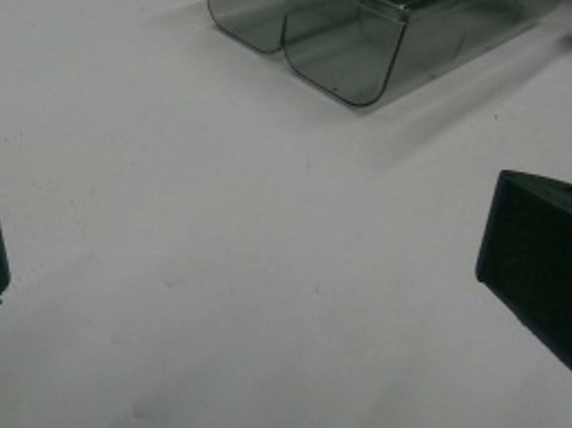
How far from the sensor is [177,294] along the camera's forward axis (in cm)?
14.4

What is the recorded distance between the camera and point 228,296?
0.480 feet

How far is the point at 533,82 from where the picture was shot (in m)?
0.277

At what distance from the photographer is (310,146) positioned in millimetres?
207

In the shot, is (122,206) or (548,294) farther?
(122,206)

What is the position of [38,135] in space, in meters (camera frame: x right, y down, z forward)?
(-0.101, -0.032, 0.184)

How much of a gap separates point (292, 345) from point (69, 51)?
190mm

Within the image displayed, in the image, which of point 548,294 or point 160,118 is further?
point 160,118

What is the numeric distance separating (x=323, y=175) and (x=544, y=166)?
0.100 m

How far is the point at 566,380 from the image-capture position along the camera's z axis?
0.486 ft

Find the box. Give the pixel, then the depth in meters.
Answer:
(380, 20), 0.207 meters

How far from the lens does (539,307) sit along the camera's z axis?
81 millimetres

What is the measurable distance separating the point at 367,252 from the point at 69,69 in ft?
0.544

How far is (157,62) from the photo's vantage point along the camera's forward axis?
0.782 feet

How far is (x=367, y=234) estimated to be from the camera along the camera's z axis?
0.176 metres

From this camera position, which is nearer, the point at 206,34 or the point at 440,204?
the point at 440,204

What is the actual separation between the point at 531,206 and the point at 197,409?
8.9cm

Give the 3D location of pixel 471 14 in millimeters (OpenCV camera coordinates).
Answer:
(90, -98, 250)
